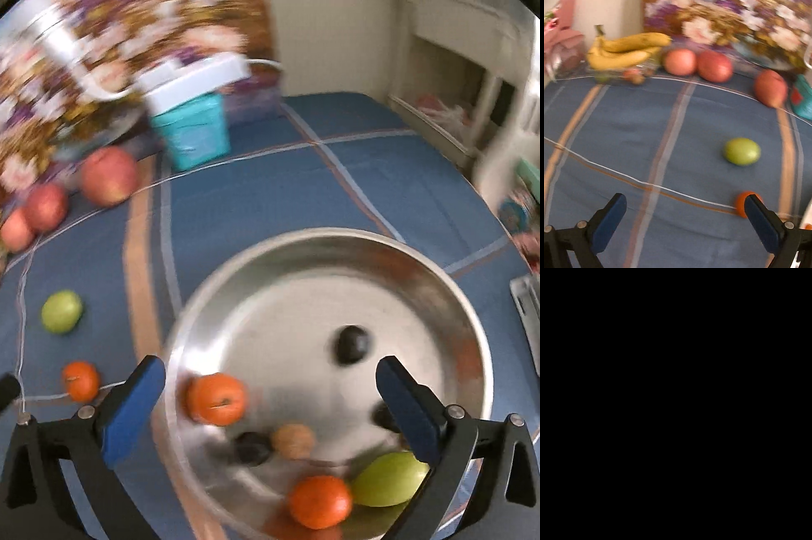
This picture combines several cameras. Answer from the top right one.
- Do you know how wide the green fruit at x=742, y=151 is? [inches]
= 1.6
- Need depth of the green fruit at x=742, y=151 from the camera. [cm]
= 18.0
